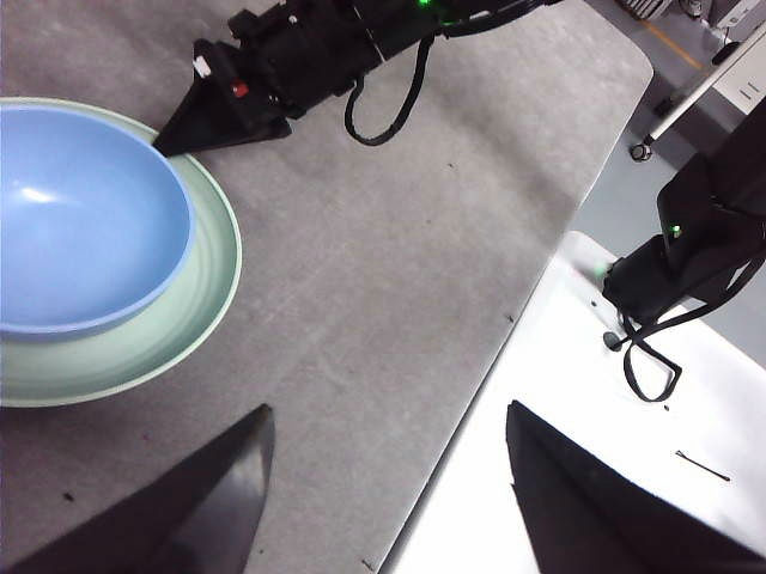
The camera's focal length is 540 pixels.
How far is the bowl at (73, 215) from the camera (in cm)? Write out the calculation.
True size ≈ 12.5 cm
Edge pixels: (96, 117), (96, 333)
Size in the image = 333 − 117 = 216 px
Depth = focal length × true size ÷ size in the image = 540 × 12.5 ÷ 216 = 31.2 cm
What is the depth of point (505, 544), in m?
0.35
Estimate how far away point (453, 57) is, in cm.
60.9
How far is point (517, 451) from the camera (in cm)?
10.9
